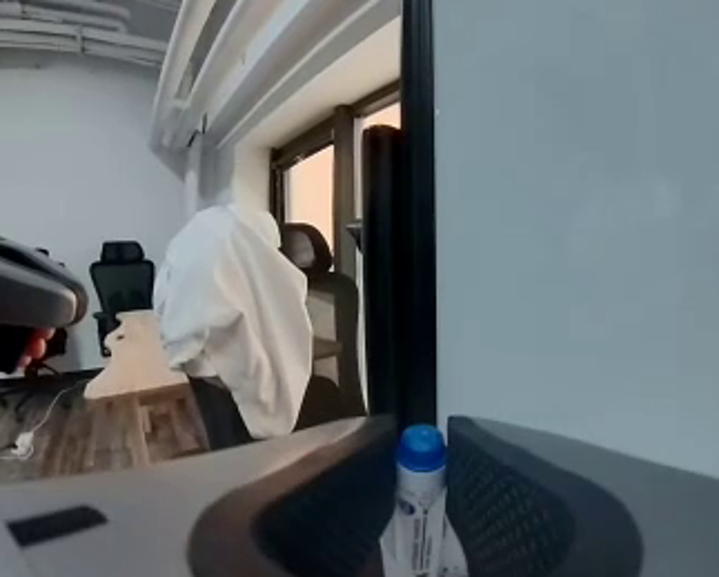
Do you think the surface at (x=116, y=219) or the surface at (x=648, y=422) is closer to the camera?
The surface at (x=648, y=422).
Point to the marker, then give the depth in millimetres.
(x=419, y=517), 108 mm
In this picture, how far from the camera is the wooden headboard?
Can't see any wooden headboard.
